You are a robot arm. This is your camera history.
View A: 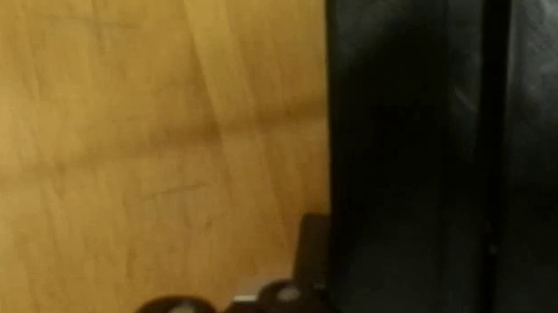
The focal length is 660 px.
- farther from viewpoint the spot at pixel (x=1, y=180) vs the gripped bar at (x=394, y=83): The spot at pixel (x=1, y=180)
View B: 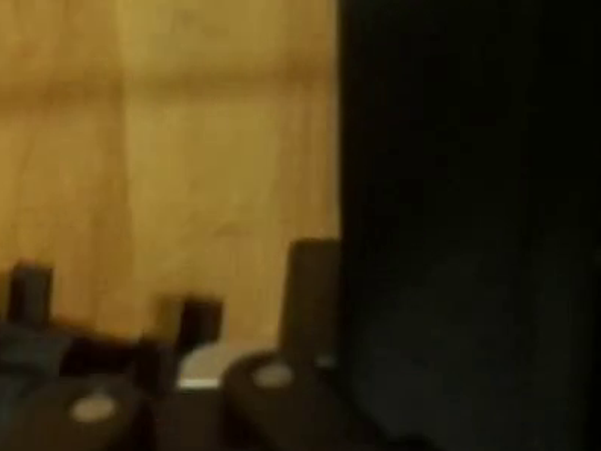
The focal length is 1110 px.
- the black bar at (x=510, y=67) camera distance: 139mm
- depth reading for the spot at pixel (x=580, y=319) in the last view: 157mm
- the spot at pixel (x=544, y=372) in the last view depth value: 160mm
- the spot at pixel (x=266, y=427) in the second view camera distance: 115mm
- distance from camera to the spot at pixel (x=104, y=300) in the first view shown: 175mm
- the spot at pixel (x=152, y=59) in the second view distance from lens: 213mm
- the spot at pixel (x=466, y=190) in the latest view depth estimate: 145mm
